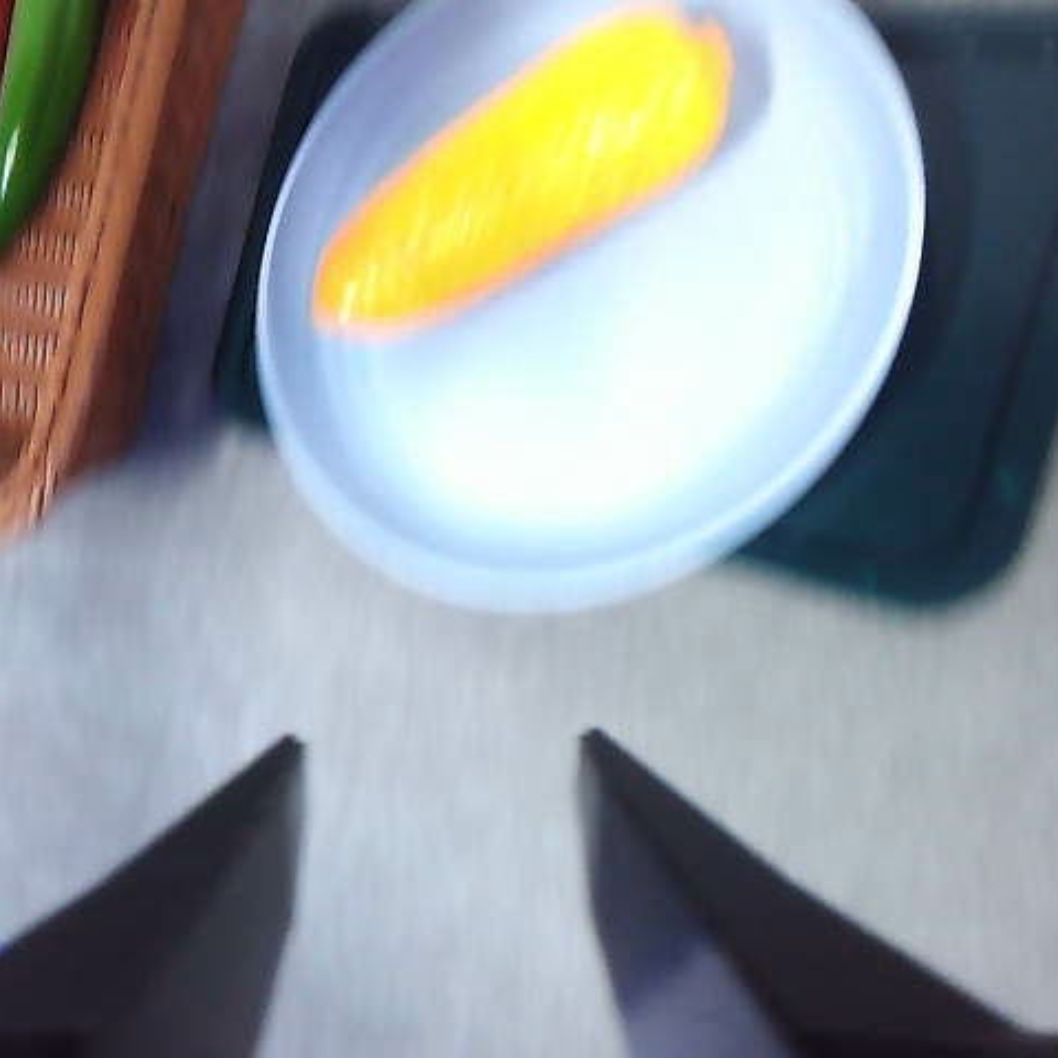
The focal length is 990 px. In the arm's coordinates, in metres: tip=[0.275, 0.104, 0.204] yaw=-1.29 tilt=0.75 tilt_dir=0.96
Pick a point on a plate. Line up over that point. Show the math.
Plate: pixel (660, 422)
Where the gripper would land: (759, 742)
Offset right in the image ≈ -0.021 m
Offset up in the image ≈ 0.092 m
Image right, in the arm's axes = (cos(yaw), sin(yaw)) = (cos(-1.29), sin(-1.29)) = (0.277, -0.961)
Image up, in the arm's axes = (-sin(yaw), cos(yaw)) = (0.961, 0.277)
Move = offset right × image right + offset up × image up = -0.021 × (0.277, -0.961) + 0.092 × (0.961, 0.277) = (0.083, 0.046) m
New position = tip + move = (0.275, 0.104) + (0.083, 0.046) = (0.358, 0.150) m
Length of the move = √(0.083² + 0.046²) = 0.095 m
Lined up before the move (within 0.02 m)? 0.095 ≥ 0.02, so no
